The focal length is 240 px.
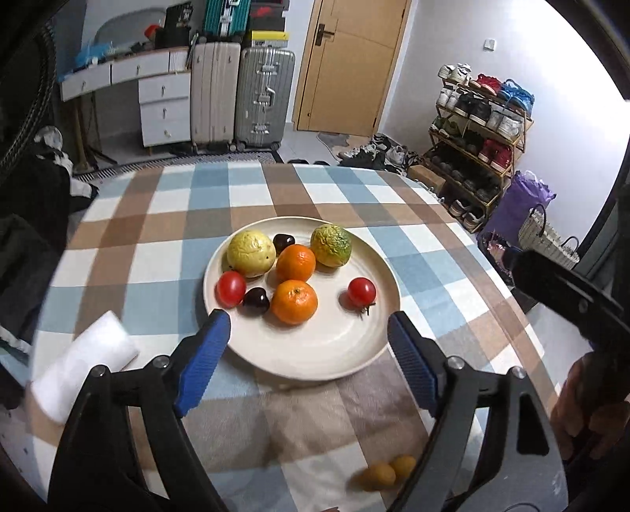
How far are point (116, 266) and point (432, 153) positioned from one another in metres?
2.158

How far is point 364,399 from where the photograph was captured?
0.201 m

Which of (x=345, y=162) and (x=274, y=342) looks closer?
(x=274, y=342)

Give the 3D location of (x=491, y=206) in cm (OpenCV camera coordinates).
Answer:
(130.0, -28.6, 133.2)

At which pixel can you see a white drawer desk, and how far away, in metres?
[158, 102], 1.220 metres

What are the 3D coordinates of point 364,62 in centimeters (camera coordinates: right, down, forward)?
(60.5, -195.9, 196.6)

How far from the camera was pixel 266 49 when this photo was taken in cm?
128.9

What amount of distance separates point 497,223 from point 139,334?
1.774m

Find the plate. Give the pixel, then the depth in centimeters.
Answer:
(315,355), 22.7 centimeters

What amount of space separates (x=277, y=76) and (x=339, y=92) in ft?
3.155

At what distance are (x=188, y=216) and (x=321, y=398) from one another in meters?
0.321

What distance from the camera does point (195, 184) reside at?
0.420 m

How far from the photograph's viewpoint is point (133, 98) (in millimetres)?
1299

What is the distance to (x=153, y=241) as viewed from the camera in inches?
11.79

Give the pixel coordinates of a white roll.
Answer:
[85, 362]

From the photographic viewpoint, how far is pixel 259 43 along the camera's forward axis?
1.320 m

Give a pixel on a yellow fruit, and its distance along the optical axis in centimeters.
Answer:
[251,253], 25.3 centimeters

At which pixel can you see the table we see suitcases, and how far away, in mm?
[242,95], 1457 mm

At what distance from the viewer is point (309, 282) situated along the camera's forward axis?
0.969ft

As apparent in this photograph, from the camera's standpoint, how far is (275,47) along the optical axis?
1390mm

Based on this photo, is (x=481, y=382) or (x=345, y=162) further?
(x=345, y=162)

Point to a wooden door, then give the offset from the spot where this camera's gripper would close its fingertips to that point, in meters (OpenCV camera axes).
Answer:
[351, 63], offset (0.447, -1.935, 1.813)

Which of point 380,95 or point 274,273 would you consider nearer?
point 274,273
